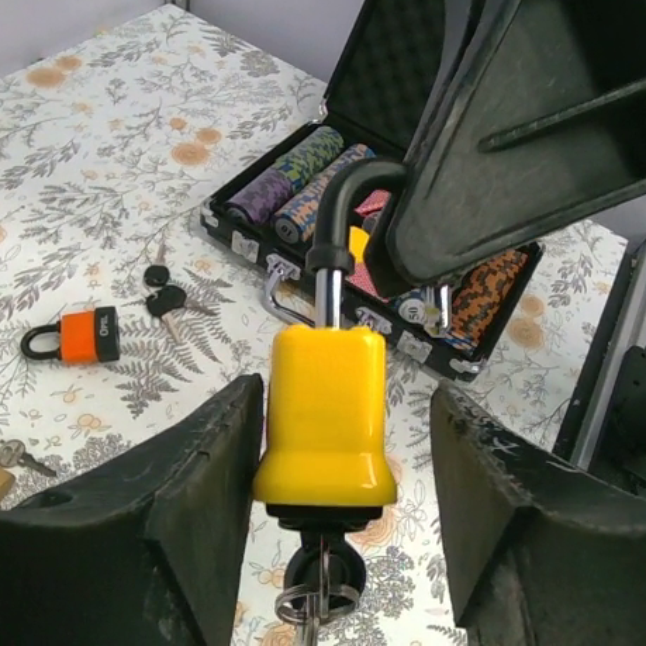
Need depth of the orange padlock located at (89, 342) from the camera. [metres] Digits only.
0.469
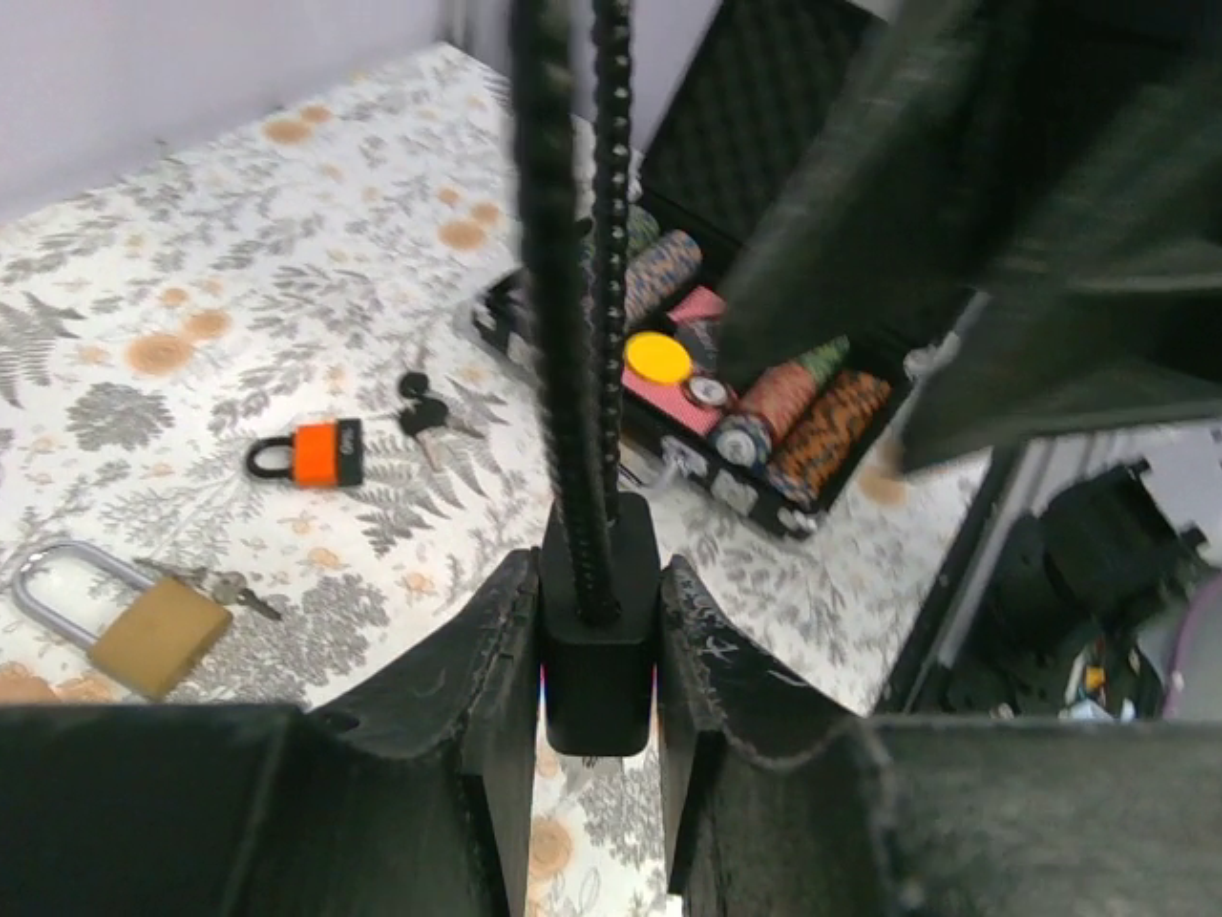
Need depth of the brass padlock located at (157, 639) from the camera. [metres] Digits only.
0.432
